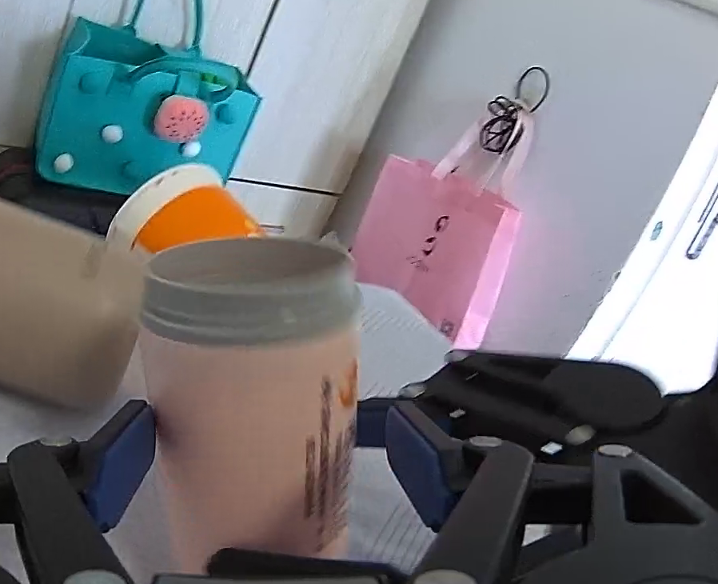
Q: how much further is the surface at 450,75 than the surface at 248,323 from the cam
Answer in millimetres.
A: Approx. 1043 mm
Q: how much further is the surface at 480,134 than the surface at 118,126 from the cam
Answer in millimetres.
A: Approx. 297 mm
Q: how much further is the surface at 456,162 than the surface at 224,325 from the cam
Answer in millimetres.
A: Approx. 944 mm
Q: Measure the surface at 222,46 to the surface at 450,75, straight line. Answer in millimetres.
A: Approx. 472 mm
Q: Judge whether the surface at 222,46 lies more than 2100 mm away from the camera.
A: No
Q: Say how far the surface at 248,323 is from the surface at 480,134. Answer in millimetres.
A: Approx. 988 mm
